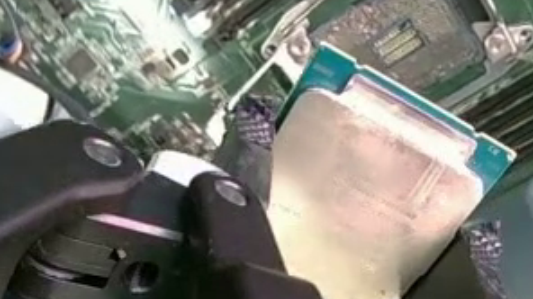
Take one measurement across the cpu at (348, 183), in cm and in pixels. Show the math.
True size ≈ 4.2 cm
Opposite edges: (274, 139), (447, 242)
Size in the image = √((447 − 274)² + (242 − 139)²) = 201 px
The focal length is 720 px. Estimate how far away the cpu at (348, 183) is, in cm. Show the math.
Distance = focal length × true size ÷ size in the image = 720 × 4.2 ÷ 201 = 15.0 cm
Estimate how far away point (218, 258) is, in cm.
9.4
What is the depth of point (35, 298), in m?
0.10
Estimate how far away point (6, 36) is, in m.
0.31
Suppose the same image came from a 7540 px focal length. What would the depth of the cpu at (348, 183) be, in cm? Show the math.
Distance = focal length × true size ÷ size in the image = 7540 × 4.2 ÷ 201 = 157.6 cm
